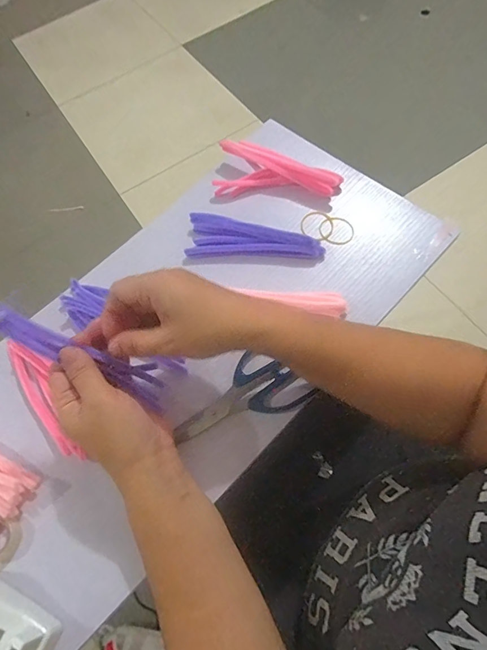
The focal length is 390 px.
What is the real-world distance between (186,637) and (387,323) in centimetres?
102.7

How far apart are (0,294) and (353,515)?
131.3 cm

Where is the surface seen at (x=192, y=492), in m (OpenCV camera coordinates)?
(-0.041, 0.134, 0.315)

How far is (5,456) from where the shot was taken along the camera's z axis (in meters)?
0.36

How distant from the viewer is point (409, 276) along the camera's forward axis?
41.3 centimetres

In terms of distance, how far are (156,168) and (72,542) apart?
50.60 inches

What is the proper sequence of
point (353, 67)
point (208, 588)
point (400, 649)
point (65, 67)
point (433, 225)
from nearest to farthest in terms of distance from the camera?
point (400, 649)
point (208, 588)
point (433, 225)
point (65, 67)
point (353, 67)

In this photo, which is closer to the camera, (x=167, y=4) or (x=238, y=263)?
(x=238, y=263)

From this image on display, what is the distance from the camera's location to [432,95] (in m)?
1.77

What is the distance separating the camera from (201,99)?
148.2 centimetres

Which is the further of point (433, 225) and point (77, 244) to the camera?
point (77, 244)

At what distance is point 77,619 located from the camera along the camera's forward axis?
12.19 inches

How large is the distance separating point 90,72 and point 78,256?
2.988 feet

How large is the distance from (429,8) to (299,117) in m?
0.68

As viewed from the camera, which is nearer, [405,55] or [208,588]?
[208,588]

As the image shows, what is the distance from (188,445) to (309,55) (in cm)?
210.5

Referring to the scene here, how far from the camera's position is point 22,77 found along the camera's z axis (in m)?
1.66

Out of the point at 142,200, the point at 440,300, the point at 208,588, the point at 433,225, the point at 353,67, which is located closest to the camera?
the point at 208,588

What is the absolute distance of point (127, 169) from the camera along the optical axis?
4.571 feet

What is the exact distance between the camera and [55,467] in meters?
0.36

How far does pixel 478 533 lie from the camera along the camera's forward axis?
231 mm

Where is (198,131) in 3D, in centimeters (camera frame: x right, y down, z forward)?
(-16.5, -70.1, 142.0)

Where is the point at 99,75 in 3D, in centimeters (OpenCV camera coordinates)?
(-62.1, -107.3, 168.6)
